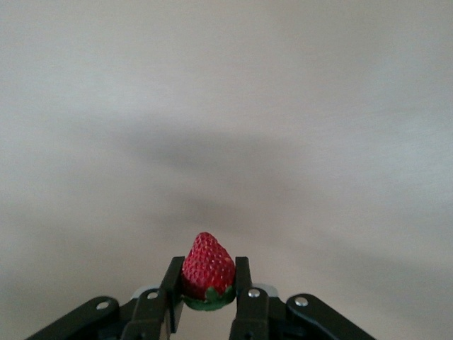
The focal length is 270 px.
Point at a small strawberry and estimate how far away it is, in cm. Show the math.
Pixel: (208, 273)
Edges: (208, 233), (208, 309)
Apparent size = 309 - 233 = 76 px
True size ~ 3.9 cm
Depth = focal length * true size / apparent size = 270 * 3.9 / 76 = 13.9 cm
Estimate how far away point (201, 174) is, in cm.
28.0
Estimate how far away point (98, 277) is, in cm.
32.3
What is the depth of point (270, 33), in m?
0.250
